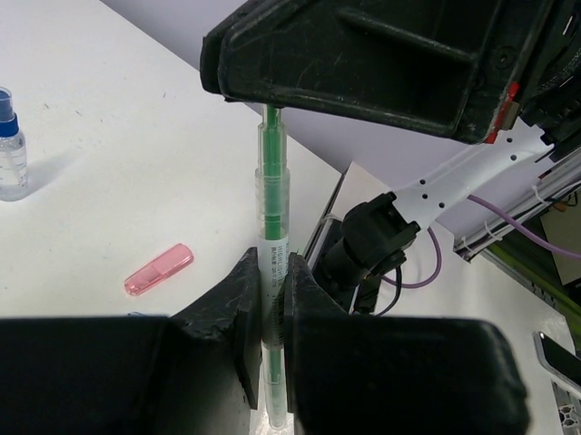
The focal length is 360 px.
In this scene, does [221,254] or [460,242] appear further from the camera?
[460,242]

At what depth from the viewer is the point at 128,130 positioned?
50.8 centimetres

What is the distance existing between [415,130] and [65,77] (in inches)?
22.40

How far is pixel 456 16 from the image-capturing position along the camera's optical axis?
0.352ft

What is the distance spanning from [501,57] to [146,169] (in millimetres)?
455

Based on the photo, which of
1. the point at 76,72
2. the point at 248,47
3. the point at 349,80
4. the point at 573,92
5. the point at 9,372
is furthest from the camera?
the point at 76,72

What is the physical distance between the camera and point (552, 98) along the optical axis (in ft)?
0.720

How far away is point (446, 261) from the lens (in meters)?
0.701

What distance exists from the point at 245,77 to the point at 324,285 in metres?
0.439

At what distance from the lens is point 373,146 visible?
70.0 cm

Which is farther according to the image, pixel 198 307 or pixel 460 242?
pixel 460 242

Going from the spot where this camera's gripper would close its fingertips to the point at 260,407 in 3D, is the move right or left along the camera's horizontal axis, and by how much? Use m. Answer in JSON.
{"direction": "left", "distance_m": 0.025}

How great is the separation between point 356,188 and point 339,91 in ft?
1.985

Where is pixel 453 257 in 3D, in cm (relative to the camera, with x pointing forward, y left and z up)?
(72.3, -33.2, -7.6)

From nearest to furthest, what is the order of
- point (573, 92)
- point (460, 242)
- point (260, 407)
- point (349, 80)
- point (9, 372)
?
1. point (9, 372)
2. point (349, 80)
3. point (573, 92)
4. point (260, 407)
5. point (460, 242)

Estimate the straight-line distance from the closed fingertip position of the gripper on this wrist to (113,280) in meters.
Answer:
0.291

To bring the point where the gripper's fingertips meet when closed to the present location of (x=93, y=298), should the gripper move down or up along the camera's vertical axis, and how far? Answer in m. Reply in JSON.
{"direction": "down", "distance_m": 0.061}

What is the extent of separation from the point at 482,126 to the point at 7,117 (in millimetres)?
365

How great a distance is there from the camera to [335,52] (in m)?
0.090

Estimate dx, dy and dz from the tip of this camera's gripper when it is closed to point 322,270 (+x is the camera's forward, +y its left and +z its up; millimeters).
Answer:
(356, -51, -54)

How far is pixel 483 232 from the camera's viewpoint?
70.1cm

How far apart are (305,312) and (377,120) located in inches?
2.37

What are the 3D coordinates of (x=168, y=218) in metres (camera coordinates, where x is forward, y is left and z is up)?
(0.450, 0.155, 0.002)

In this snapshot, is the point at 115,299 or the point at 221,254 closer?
the point at 115,299

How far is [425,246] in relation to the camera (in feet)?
2.284

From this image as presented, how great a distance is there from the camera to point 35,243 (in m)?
0.358

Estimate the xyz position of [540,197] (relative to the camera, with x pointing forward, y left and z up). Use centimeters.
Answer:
(61.9, -43.9, 4.1)
